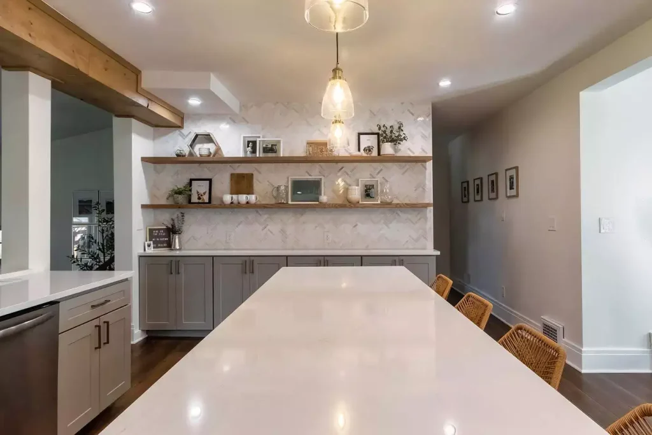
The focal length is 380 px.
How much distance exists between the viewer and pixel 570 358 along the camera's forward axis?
125 inches

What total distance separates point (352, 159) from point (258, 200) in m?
1.16

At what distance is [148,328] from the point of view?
3.97 meters

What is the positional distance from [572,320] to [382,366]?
299 centimetres

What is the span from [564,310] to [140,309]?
13.3 ft

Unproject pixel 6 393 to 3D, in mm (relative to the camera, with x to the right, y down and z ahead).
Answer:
(-1368, 751, 1617)

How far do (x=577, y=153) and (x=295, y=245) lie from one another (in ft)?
9.27

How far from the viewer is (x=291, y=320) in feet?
4.40

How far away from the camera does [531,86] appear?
12.0 ft

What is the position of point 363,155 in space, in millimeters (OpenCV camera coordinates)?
(415, -684, 4145)

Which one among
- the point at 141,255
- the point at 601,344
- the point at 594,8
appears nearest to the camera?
the point at 594,8

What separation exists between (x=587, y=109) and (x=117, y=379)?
3.99 m

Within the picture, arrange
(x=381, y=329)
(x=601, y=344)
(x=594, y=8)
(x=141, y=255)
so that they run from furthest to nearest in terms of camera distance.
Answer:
(x=141, y=255), (x=601, y=344), (x=594, y=8), (x=381, y=329)

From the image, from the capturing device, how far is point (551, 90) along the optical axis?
346cm

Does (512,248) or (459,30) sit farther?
(512,248)

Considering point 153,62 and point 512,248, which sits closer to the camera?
point 153,62

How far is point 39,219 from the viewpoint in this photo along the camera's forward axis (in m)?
2.55

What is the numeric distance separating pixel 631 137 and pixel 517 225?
1.34 metres

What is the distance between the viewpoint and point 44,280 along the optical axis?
222 centimetres

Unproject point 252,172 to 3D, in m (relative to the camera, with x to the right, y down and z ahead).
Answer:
(-0.84, -0.51, 4.31)

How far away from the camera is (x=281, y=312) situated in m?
1.45

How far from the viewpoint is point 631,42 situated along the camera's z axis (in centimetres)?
255
